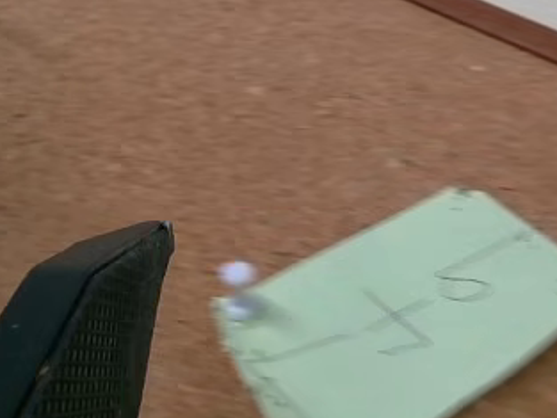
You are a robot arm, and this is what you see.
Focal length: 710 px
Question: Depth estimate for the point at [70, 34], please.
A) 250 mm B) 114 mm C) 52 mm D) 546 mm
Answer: A

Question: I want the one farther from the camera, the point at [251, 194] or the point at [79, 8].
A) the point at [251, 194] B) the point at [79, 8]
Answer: B

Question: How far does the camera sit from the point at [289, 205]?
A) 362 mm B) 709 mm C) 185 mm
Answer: C

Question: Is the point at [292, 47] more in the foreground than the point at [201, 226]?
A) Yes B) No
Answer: B

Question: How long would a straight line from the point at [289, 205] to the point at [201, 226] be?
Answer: 23 mm.

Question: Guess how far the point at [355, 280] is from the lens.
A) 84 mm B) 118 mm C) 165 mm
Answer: C

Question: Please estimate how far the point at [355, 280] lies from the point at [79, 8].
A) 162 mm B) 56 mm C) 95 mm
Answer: A

